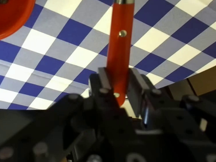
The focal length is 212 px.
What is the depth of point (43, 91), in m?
0.444
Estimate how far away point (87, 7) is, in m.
0.289
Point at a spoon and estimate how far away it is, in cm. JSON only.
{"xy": [121, 29], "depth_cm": 14.6}
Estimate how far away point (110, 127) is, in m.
0.091
